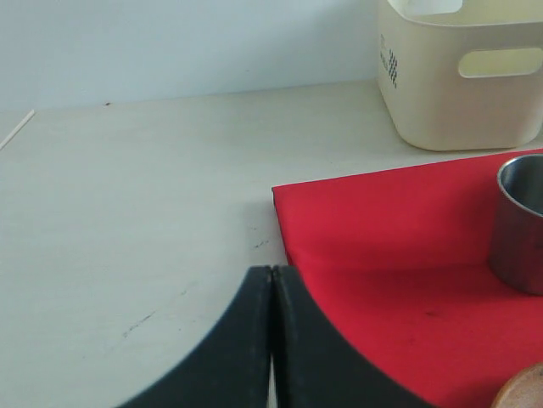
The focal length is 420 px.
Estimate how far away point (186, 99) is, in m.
0.670
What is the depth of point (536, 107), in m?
0.438
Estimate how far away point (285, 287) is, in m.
0.100
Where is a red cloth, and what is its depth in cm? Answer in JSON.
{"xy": [387, 246], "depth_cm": 34.9}
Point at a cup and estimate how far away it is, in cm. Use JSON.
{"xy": [515, 258], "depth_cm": 29.8}
